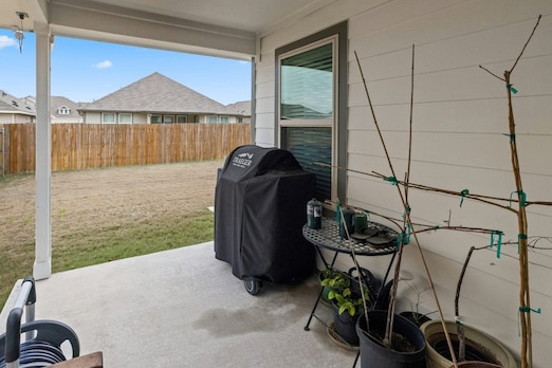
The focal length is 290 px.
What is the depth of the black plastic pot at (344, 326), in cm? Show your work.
Opposite edges: (336, 306), (357, 346)
Actual size ≈ 30.0 cm
Apparent size = √((357 − 336)² + (346 − 306)²) = 45 px
Distance = focal length × actual size ÷ apparent size = 290 × 30.0 ÷ 45 = 193.3 cm
